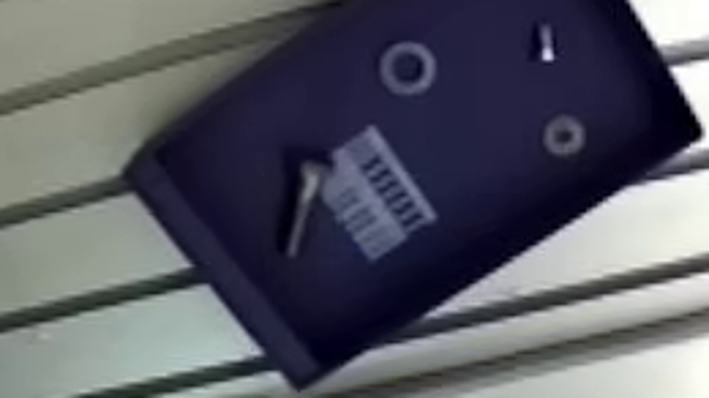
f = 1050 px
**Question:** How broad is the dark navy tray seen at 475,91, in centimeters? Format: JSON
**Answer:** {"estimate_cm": 12.8}

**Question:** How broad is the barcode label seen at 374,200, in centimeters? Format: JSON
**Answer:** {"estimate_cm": 3.7}

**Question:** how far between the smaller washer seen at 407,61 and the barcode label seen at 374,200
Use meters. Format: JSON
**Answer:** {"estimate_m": 0.062}

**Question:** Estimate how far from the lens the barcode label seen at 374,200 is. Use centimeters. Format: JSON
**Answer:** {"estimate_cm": 45.1}

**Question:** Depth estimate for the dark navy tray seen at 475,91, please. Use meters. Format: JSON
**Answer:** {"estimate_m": 0.432}

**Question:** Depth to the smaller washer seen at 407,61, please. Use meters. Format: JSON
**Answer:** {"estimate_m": 0.426}

